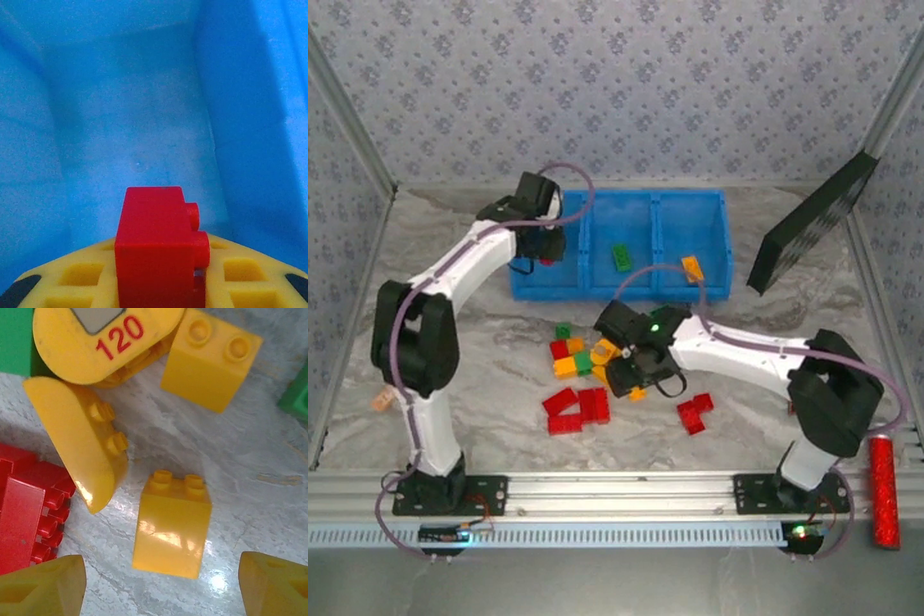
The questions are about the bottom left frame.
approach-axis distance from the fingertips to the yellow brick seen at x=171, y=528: 2.3cm
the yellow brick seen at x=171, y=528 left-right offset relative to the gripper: 0.4cm to the right
